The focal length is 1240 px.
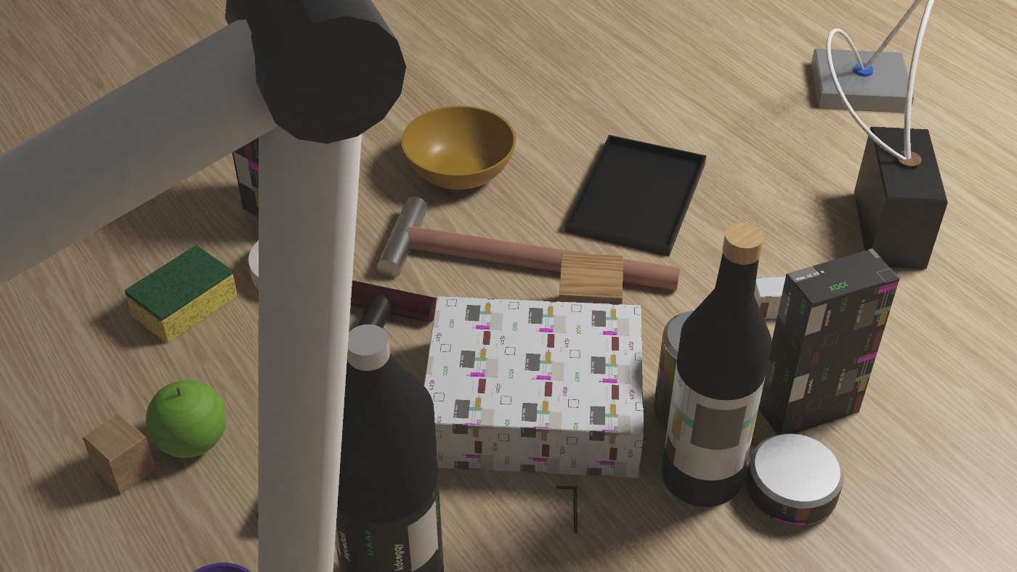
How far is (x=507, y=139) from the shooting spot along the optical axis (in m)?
1.49

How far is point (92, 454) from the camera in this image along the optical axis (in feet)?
3.76

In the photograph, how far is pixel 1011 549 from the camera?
3.650 ft

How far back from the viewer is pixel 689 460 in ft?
3.64

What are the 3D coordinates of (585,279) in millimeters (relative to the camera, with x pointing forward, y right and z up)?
(1272, 78, 7)

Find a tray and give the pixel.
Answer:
(636, 195)

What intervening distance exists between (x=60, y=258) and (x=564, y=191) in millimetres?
578

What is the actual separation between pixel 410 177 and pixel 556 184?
0.575ft

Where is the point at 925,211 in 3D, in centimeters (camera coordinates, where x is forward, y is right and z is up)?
(131.8, 44.2, 7.9)

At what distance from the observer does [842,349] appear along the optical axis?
44.91 inches

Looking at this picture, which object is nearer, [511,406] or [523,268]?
[511,406]

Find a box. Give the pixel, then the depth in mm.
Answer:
[537, 386], 1163 mm

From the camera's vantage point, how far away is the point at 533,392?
45.60 inches

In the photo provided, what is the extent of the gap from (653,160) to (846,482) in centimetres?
50.3

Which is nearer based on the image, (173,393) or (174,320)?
(173,393)

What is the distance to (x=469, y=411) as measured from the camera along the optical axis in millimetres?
1141

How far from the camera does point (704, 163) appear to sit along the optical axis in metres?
1.51

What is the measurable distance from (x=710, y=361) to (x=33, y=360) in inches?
27.67

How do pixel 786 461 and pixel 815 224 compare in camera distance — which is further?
pixel 815 224
